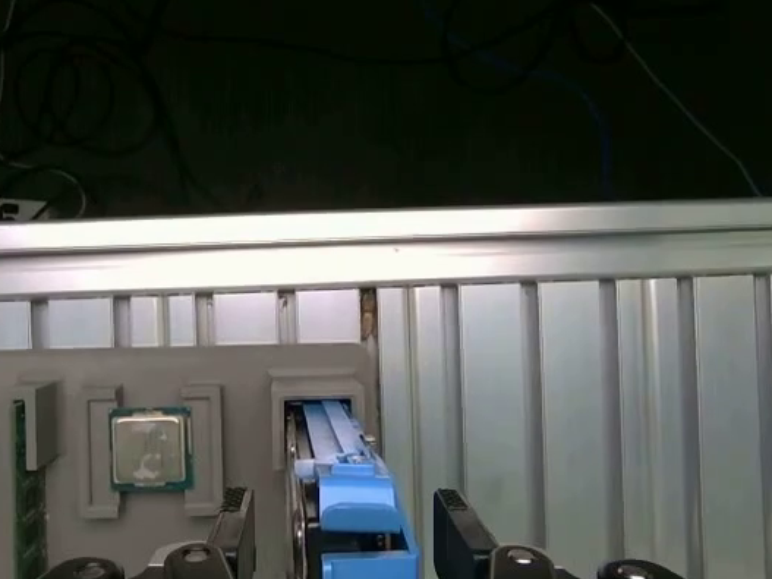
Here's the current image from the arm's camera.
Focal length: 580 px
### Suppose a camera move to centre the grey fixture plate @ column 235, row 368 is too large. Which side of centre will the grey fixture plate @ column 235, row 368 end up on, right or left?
Right.

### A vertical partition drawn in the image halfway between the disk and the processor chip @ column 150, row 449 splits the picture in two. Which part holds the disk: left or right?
Right.

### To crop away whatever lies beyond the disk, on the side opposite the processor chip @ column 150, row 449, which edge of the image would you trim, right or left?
Right.

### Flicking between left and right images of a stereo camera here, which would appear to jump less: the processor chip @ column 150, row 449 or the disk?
The processor chip.

